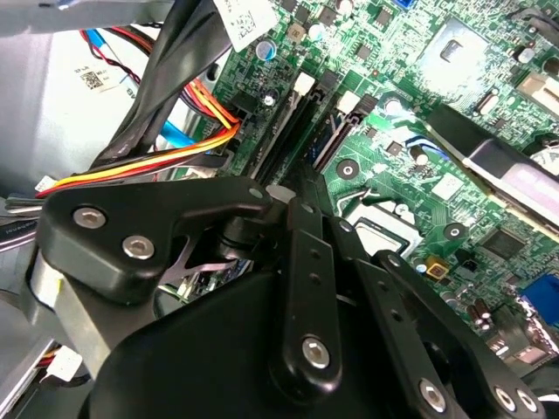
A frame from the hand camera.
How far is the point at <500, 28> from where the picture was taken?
14.6 cm
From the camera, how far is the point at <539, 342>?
20.3 cm
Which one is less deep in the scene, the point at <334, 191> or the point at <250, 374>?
The point at <250, 374>
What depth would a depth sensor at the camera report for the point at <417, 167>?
18.0 cm
